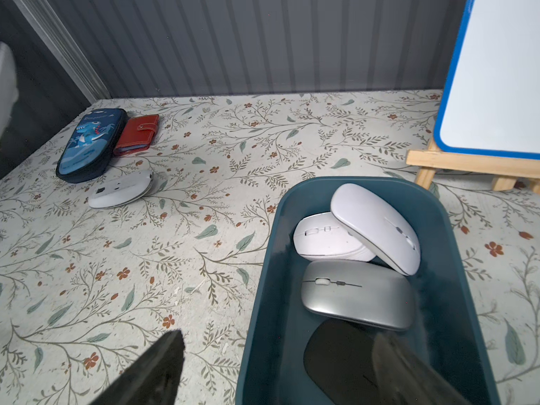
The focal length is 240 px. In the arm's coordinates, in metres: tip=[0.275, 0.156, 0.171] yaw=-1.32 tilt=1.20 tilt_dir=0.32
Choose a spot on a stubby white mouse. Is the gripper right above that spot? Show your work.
Stubby white mouse: at (327, 241)
Going straight down, the gripper lands at: (312, 395)
Error right in the picture ≈ 0.029 m
Error up in the picture ≈ 0.128 m
Picture right, in the arm's axes = (cos(yaw), sin(yaw)) = (cos(-1.32), sin(-1.32)) = (0.248, -0.969)
Picture up, in the arm's axes = (-sin(yaw), cos(yaw)) = (0.969, 0.248)
Move = error right · picture right + error up · picture up = 0.029 · (0.248, -0.969) + 0.128 · (0.969, 0.248) = (0.131, 0.004) m
Goal = tip + move = (0.275, 0.156) + (0.131, 0.004) = (0.406, 0.160) m
Length of the move = √(0.131² + 0.004²) = 0.131 m
Lined up (within 0.02 m)? 0.131 ≥ 0.02, so no
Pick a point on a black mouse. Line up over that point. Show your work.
Black mouse: at (341, 360)
Going straight down, the gripper lands at: (312, 395)
Error right in the picture ≈ 0.028 m
Error up in the picture ≈ 0.022 m
Picture right, in the arm's axes = (cos(yaw), sin(yaw)) = (cos(-1.32), sin(-1.32)) = (0.248, -0.969)
Picture up, in the arm's axes = (-sin(yaw), cos(yaw)) = (0.969, 0.248)
Move = error right · picture right + error up · picture up = 0.028 · (0.248, -0.969) + 0.022 · (0.969, 0.248) = (0.028, -0.022) m
Goal = tip + move = (0.275, 0.156) + (0.028, -0.022) = (0.303, 0.134) m
Length of the move = √(0.028² + (-0.022)²) = 0.036 m
Lined up to begin with (within 0.02 m)? 0.036 ≥ 0.02, so no
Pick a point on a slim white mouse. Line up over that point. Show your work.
Slim white mouse: at (374, 225)
Going straight down, the gripper lands at: (312, 395)
Error right in the picture ≈ 0.076 m
Error up in the picture ≈ 0.123 m
Picture right, in the arm's axes = (cos(yaw), sin(yaw)) = (cos(-1.32), sin(-1.32)) = (0.248, -0.969)
Picture up, in the arm's axes = (-sin(yaw), cos(yaw)) = (0.969, 0.248)
Move = error right · picture right + error up · picture up = 0.076 · (0.248, -0.969) + 0.123 · (0.969, 0.248) = (0.138, -0.043) m
Goal = tip + move = (0.275, 0.156) + (0.138, -0.043) = (0.413, 0.113) m
Length of the move = √(0.138² + (-0.043)²) = 0.145 m
Lined up to begin with (within 0.02 m)? 0.145 ≥ 0.02, so no
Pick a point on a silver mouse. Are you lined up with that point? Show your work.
Silver mouse: at (356, 294)
Going straight down, the gripper lands at: (312, 395)
Error right in the picture ≈ 0.050 m
Error up in the picture ≈ 0.071 m
Picture right, in the arm's axes = (cos(yaw), sin(yaw)) = (cos(-1.32), sin(-1.32)) = (0.248, -0.969)
Picture up, in the arm's axes = (-sin(yaw), cos(yaw)) = (0.969, 0.248)
Move = error right · picture right + error up · picture up = 0.050 · (0.248, -0.969) + 0.071 · (0.969, 0.248) = (0.081, -0.031) m
Goal = tip + move = (0.275, 0.156) + (0.081, -0.031) = (0.356, 0.125) m
Length of the move = √(0.081² + (-0.031)²) = 0.087 m
Lined up (within 0.02 m)? 0.087 ≥ 0.02, so no
